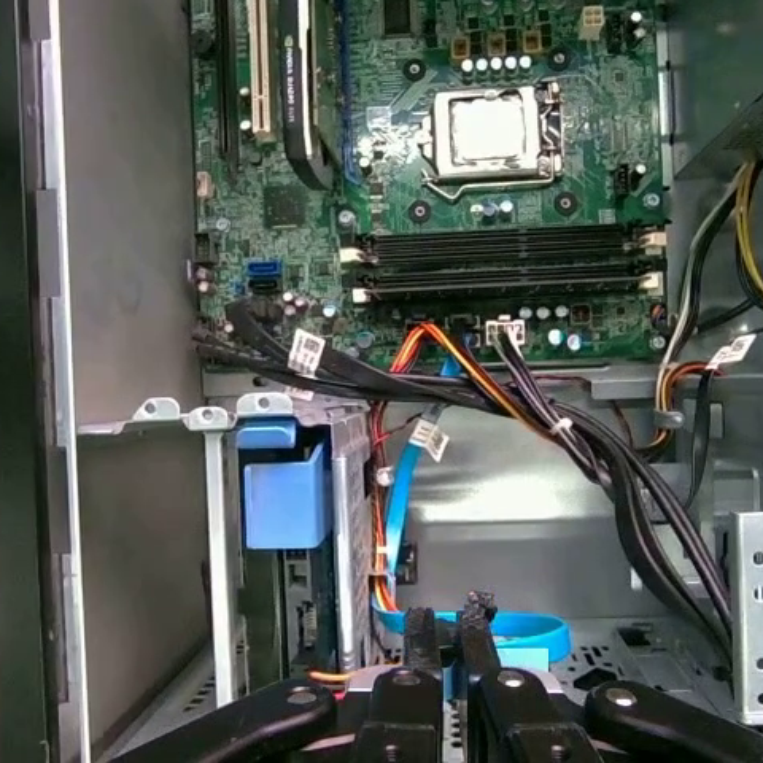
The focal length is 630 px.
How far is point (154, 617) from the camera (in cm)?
27.5
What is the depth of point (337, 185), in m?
0.33
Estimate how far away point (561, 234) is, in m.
0.32
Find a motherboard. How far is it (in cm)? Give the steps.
Pixel: (445, 162)
Edges: (196, 182), (663, 182)
Size in the image = 663 − 196 = 467 px
Actual size ≈ 24.3 cm
Distance = focal length × actual size / size in the image = 630 × 24.3 / 467 = 32.8 cm
